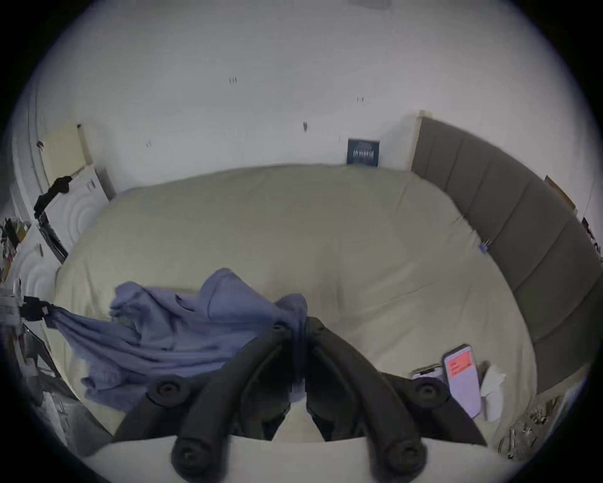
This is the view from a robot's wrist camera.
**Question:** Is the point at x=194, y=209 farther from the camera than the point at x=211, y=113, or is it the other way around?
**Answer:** The point at x=211, y=113

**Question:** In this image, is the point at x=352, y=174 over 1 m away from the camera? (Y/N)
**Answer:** N

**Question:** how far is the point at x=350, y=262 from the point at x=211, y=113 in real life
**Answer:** 0.958 m

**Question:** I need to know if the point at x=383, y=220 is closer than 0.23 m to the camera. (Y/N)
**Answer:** N

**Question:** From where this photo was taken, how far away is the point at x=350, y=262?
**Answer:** 0.389 m

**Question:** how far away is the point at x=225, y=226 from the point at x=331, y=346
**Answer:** 0.496 m

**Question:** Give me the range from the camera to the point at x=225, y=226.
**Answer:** 0.497 m

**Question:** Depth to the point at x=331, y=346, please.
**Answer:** 0.072 m

